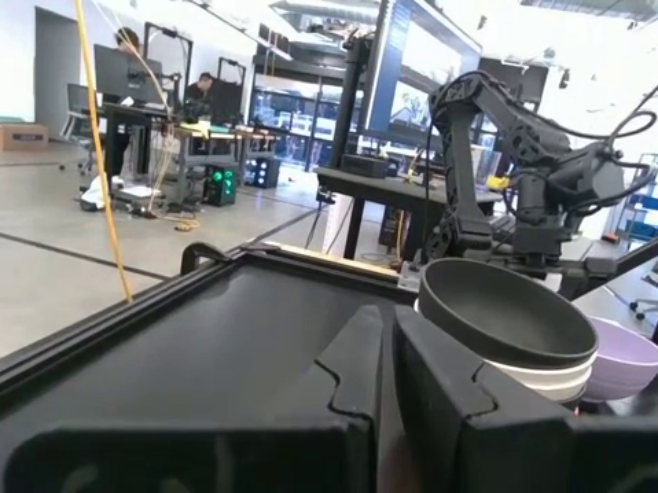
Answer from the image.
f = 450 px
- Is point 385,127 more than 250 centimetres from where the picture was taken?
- no
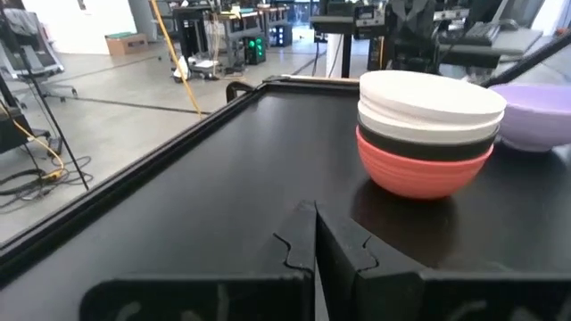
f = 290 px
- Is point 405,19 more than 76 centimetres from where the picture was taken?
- no
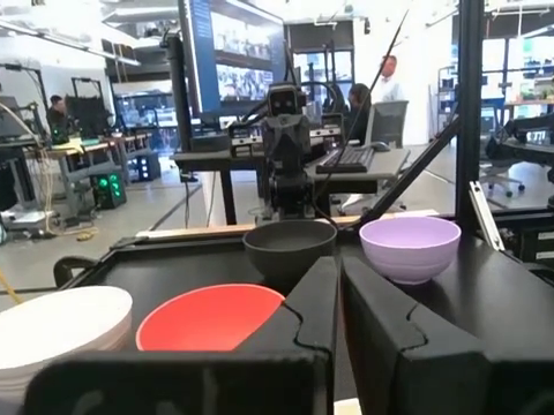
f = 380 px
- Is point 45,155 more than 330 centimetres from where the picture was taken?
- yes
